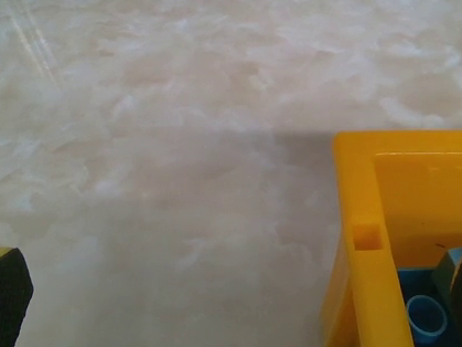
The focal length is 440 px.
To bring the jaws onto the blue lego @ 436,337 vertically in the wrist view, the gripper should travel 3.8 cm down.
Compared with the jaws, the orange bin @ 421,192 is off to the right.
Along the tool axis, the blue lego @ 436,337 sits beyond the tool tip by 1.3 cm.
The orange bin lies ahead of the gripper tips, along the gripper axis, by 4.2 cm.
The side offset from the fingertips to the blue lego @ 436,337 works out to 5.6 cm to the right.
